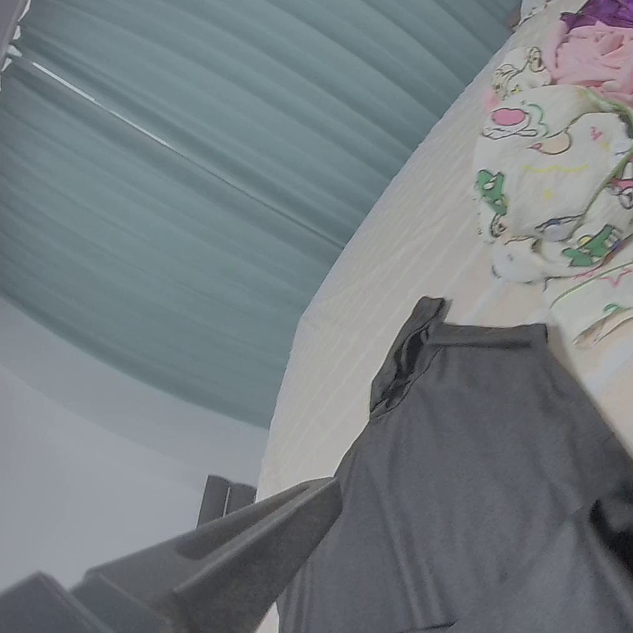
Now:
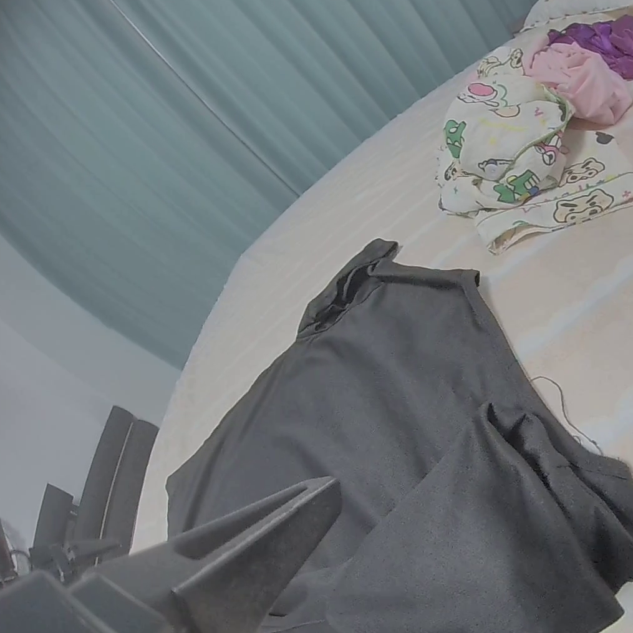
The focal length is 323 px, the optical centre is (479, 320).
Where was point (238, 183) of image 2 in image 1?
[281, 247]
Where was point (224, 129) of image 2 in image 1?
[254, 200]
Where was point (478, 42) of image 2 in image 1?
[478, 47]
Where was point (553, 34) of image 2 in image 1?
[569, 18]
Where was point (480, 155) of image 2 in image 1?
[536, 216]
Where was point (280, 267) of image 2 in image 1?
[337, 339]
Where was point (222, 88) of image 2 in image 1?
[241, 162]
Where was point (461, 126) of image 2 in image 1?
[499, 178]
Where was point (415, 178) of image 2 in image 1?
[454, 226]
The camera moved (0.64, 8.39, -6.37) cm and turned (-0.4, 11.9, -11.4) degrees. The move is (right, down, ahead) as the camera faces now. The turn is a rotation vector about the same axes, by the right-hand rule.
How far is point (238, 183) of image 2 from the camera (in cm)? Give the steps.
In image 1: (281, 247)
Lens distortion: too large to triangulate
Estimated depth ≈ 130.4 cm
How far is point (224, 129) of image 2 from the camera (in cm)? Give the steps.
In image 1: (254, 200)
Lens distortion: too large to triangulate
Estimated depth ≈ 112.6 cm
